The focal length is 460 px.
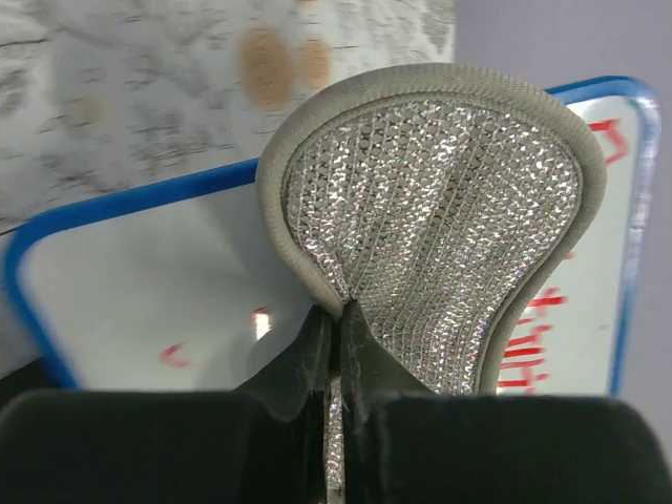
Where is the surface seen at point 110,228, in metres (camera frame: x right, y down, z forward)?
(-0.063, -0.007, 0.126)

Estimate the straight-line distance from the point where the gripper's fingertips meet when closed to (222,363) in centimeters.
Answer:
4.2

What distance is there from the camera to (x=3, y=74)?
0.136 m

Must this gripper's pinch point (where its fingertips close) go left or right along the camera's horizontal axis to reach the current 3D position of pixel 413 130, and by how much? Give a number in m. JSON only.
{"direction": "right", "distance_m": 0.019}

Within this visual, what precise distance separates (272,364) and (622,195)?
13.8 centimetres

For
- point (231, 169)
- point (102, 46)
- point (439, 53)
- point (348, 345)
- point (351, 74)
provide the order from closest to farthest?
point (348, 345), point (231, 169), point (102, 46), point (351, 74), point (439, 53)

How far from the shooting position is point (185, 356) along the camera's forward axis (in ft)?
0.484

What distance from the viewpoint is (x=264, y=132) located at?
229 millimetres

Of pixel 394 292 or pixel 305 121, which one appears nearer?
pixel 305 121

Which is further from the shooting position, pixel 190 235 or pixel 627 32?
pixel 627 32

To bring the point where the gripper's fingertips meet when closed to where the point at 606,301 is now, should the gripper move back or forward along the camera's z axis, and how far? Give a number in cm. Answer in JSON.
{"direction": "forward", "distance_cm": 2.9}

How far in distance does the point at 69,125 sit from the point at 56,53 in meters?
0.023

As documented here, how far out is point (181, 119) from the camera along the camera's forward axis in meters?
0.189

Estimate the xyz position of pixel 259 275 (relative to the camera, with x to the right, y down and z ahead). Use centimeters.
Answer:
(-2.4, 0.7, 14.3)

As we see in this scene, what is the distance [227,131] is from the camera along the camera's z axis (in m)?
0.210

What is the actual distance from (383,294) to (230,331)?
5.1 cm

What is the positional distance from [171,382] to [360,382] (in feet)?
0.299

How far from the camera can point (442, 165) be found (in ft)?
0.391

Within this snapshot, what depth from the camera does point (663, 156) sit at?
0.396m

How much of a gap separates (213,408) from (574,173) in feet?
0.393

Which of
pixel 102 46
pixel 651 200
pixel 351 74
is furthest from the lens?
pixel 651 200

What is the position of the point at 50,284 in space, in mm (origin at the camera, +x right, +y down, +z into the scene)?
(-81, 9, 128)

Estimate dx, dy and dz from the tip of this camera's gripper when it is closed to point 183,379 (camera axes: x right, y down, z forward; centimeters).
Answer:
(-5.1, 2.2, 0.1)

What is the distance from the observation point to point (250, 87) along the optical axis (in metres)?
0.218

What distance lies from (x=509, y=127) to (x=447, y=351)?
0.075 meters

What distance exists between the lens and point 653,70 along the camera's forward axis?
0.383 metres
